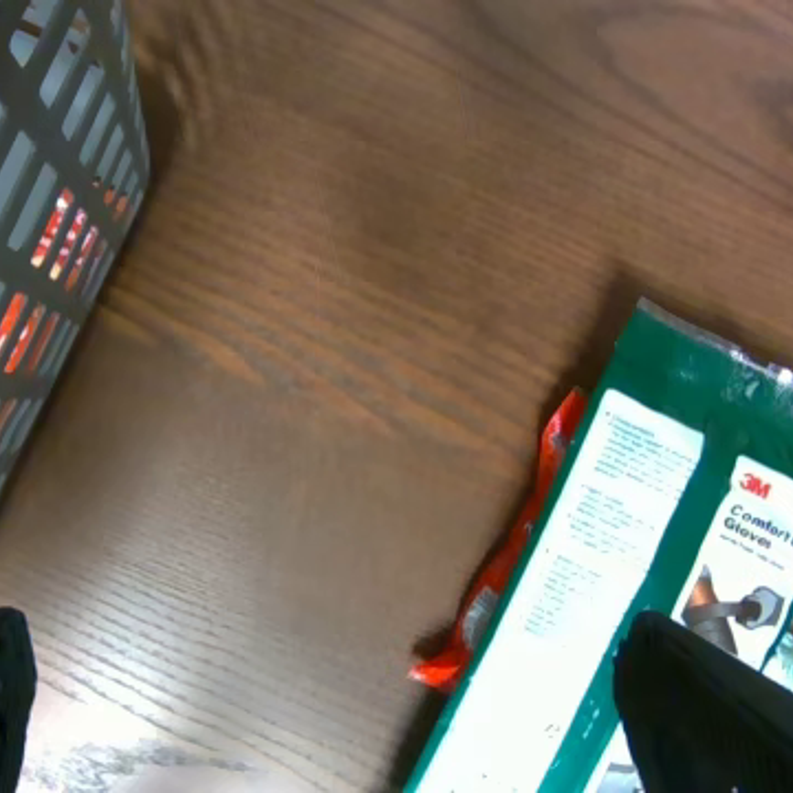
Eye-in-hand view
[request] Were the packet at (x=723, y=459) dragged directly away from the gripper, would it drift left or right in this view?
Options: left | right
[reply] right
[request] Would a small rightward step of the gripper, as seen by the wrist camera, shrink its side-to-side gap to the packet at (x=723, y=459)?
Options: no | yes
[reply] yes
